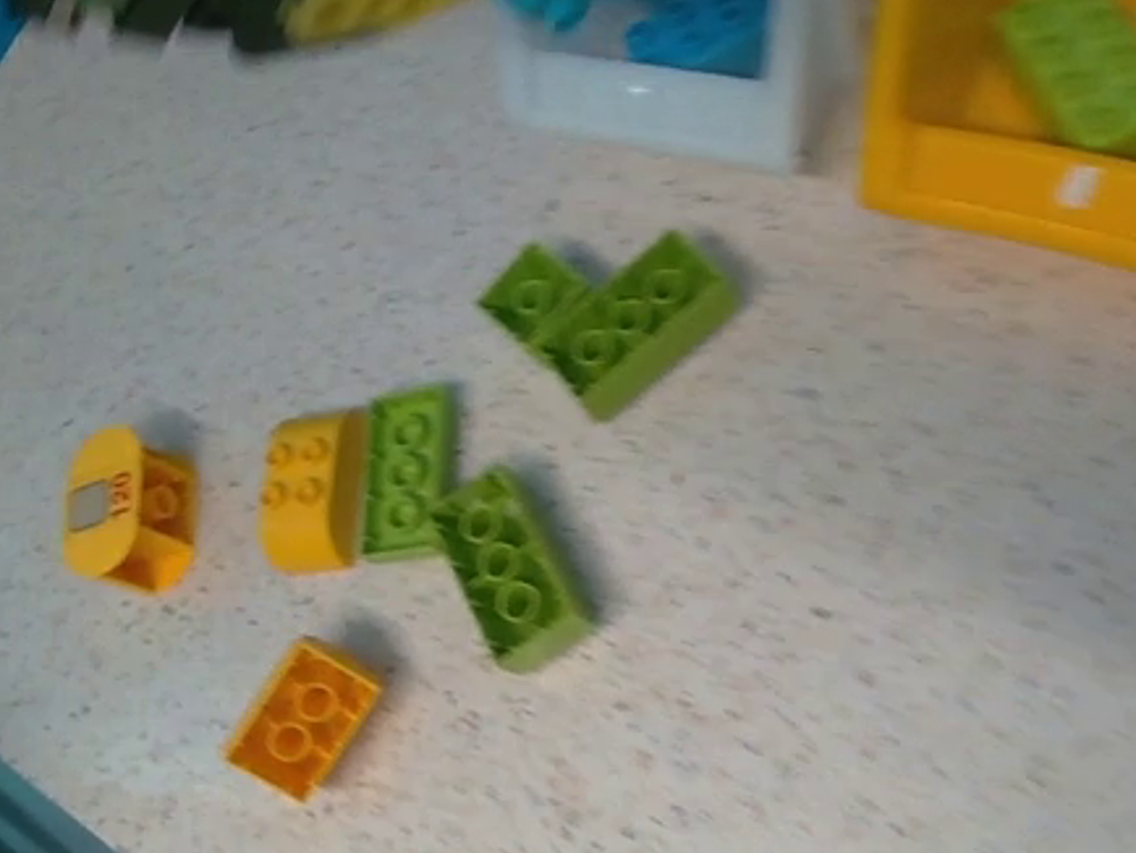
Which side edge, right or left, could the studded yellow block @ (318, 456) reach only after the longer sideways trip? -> right
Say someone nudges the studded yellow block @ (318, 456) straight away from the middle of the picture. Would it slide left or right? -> left
